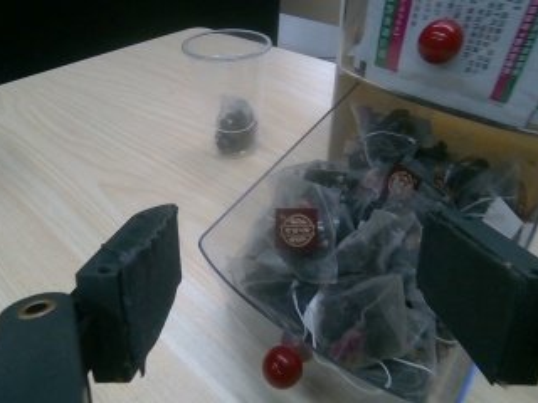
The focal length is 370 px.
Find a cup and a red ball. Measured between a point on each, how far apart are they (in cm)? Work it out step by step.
Cup: pixel (234, 44), depth ≈ 30.5 cm
Red ball: pixel (443, 34), depth ≈ 14.7 cm
Difference across the image ≈ 11.7 cm
Depth difference = 30.5 - 14.7 = 15.8 cm
Distance = sqrt(difference across the image^2 + depth difference^2) = sqrt(11.7^2 + 15.8^2) = 19.7 cm
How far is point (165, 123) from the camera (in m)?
0.38
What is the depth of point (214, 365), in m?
0.19
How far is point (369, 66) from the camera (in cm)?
19.1
